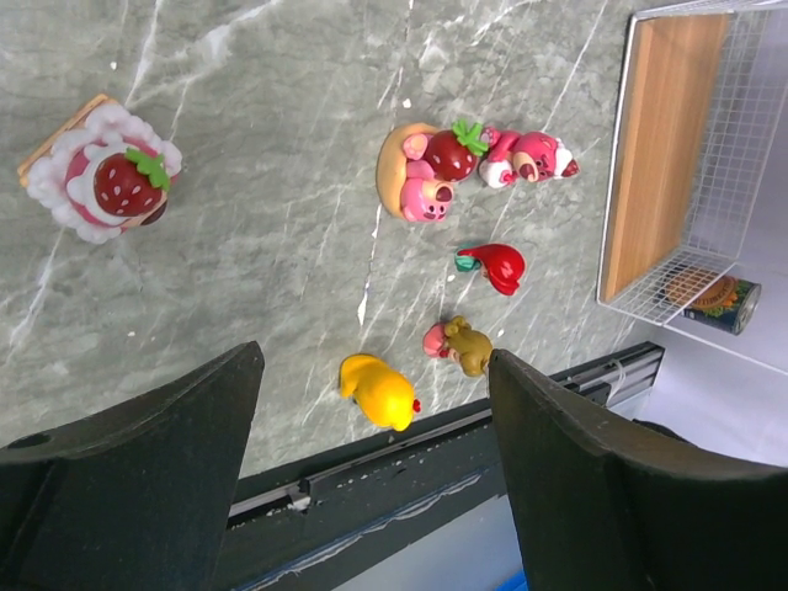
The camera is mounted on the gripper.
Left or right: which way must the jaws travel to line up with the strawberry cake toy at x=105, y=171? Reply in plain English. Compared with the jaws, the strawberry cake toy at x=105, y=171 is off to the left.
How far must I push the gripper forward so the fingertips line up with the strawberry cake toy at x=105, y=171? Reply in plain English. Counting only the direction the gripper points, the strawberry cake toy at x=105, y=171 is ahead of the jaw tips by 2.0 in.
